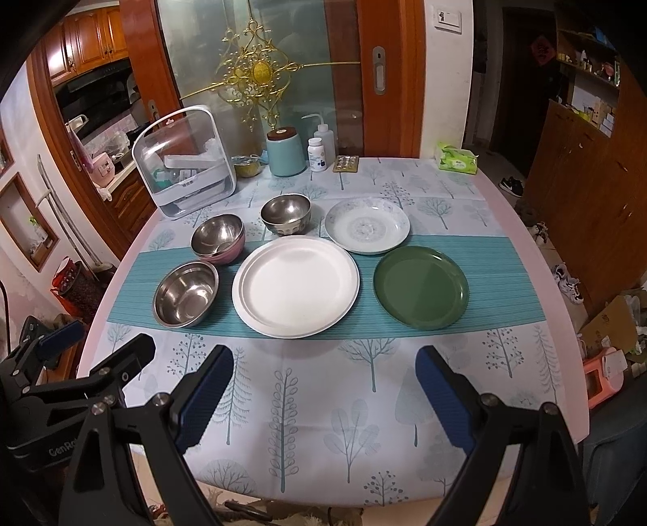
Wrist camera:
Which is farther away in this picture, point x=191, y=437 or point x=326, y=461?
Point x=326, y=461.
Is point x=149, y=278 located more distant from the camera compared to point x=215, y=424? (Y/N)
Y.
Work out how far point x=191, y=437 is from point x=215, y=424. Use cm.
31 cm.
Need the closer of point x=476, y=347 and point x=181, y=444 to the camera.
Point x=181, y=444.
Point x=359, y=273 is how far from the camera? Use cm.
45 cm.
